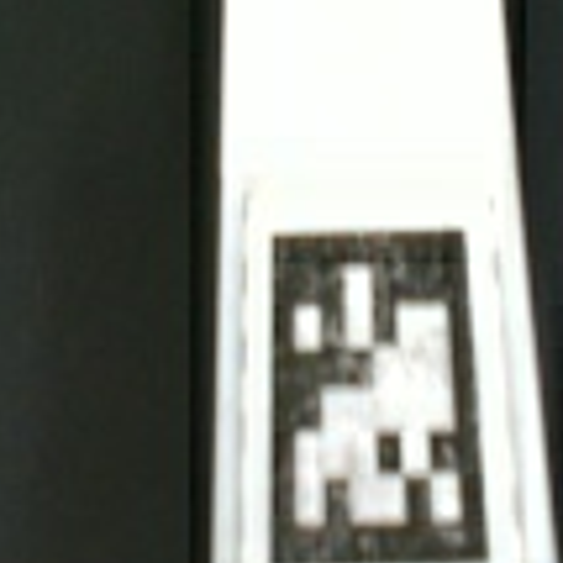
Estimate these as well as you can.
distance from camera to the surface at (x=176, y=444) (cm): 10.9
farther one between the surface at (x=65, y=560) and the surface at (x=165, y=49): surface at (x=165, y=49)
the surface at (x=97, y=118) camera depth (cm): 12.4
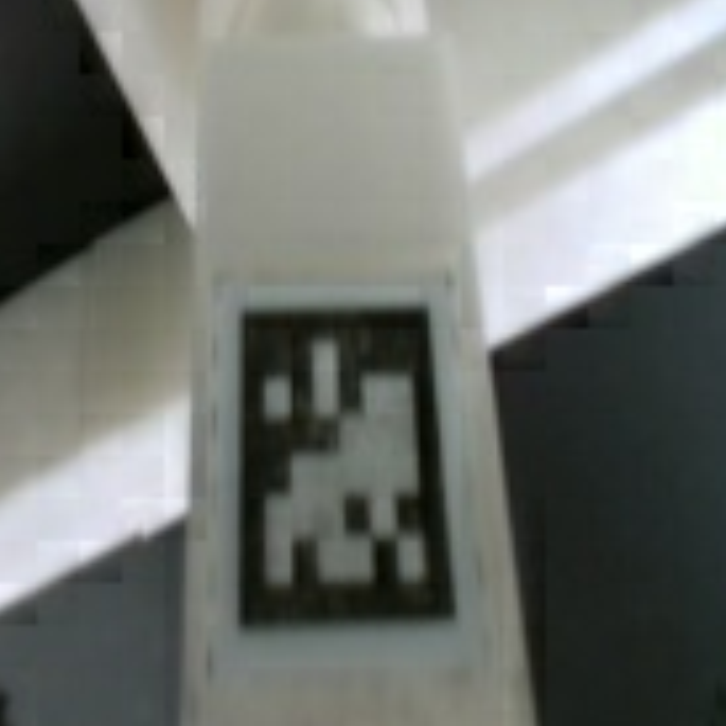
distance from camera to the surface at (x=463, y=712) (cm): 6.8
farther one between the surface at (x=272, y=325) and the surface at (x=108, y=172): surface at (x=108, y=172)
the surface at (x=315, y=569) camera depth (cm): 8.3
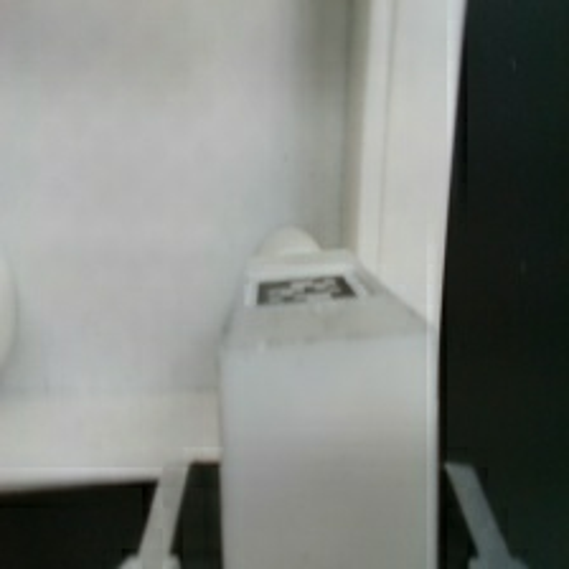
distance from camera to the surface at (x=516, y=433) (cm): 17.2
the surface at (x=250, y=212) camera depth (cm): 15.2
